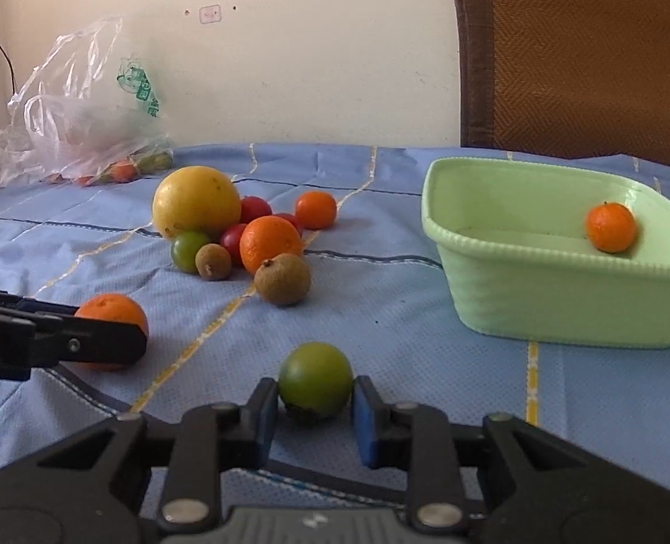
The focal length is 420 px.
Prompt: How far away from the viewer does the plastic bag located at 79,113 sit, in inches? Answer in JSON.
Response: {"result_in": 18}

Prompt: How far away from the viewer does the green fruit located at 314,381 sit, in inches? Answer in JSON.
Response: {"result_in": 5}

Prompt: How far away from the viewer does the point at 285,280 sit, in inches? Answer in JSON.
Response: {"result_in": 9}

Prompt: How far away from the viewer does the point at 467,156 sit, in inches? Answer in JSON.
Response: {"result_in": 17}

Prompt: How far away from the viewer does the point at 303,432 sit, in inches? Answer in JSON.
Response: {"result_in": 6}

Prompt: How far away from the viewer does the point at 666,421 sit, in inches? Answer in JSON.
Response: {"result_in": 5}

